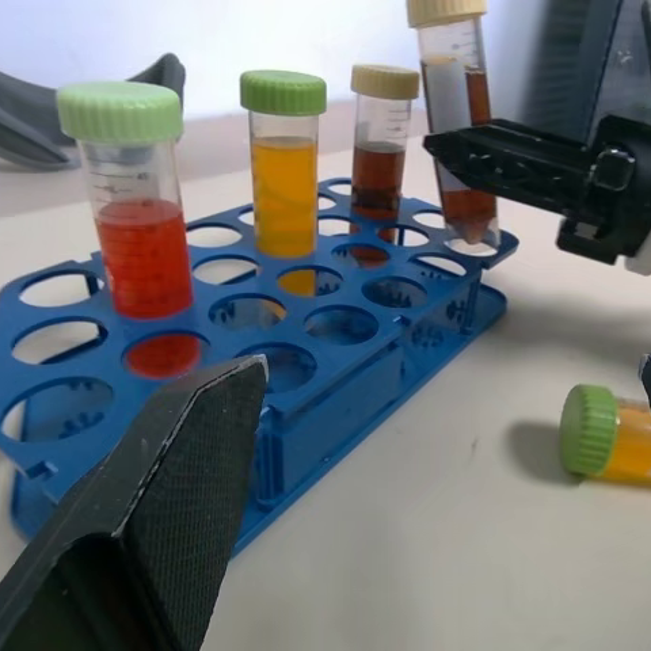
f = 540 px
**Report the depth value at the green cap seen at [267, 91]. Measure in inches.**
8.0 inches

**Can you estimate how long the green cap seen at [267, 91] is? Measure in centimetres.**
3.3 centimetres

